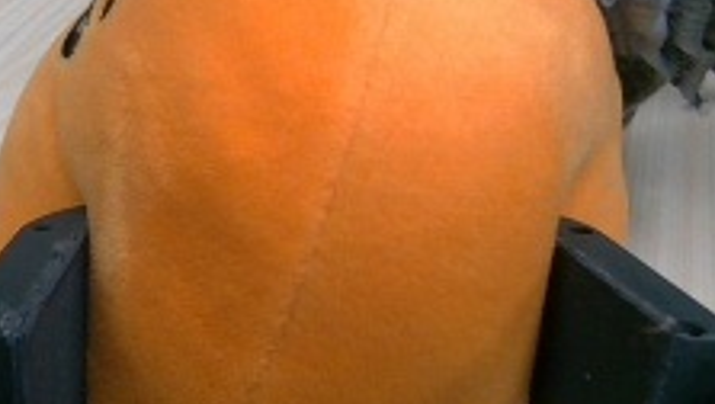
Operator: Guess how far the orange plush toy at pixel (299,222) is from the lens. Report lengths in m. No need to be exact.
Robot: 0.07 m
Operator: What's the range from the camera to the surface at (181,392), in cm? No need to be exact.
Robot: 8 cm
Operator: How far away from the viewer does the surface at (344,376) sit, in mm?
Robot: 77 mm
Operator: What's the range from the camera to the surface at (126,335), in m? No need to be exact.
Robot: 0.08 m
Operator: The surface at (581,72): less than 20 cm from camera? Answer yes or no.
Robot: Yes
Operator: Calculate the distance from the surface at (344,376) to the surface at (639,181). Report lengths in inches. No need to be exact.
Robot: 9 in
